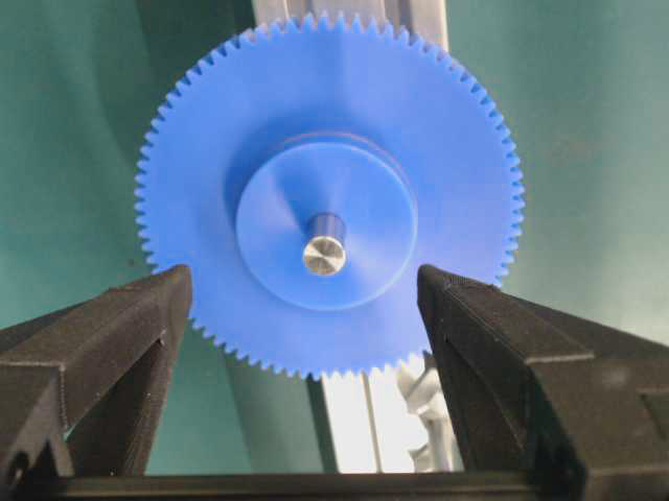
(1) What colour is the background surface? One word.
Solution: Green
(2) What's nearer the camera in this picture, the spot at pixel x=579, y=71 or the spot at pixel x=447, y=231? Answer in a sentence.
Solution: The spot at pixel x=447, y=231 is in front.
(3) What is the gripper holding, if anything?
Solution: The gripper doesn't appear to be holding anything.
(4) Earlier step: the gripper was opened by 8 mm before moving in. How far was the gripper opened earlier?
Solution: 8 mm
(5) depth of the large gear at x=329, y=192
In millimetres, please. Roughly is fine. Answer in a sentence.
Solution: The depth is 164 mm.
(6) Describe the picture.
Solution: A blue toothed gear with a raised round hub sits on a metal shaft above a silver rail and a green surface, with two dark gripper fingers in the foreground.
